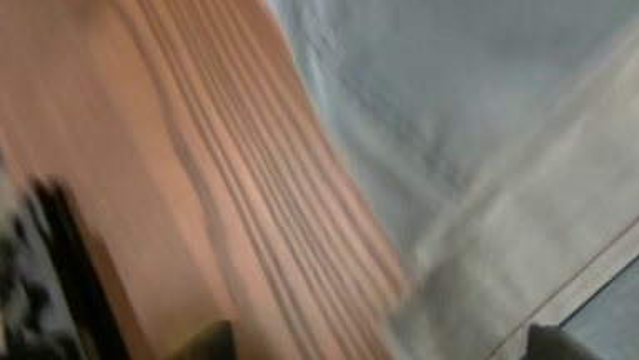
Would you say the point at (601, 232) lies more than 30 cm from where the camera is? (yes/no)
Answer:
no
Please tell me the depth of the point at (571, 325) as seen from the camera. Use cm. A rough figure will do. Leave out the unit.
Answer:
18
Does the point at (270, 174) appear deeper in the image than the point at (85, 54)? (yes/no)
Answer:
no
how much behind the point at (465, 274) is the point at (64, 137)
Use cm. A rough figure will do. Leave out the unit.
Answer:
21
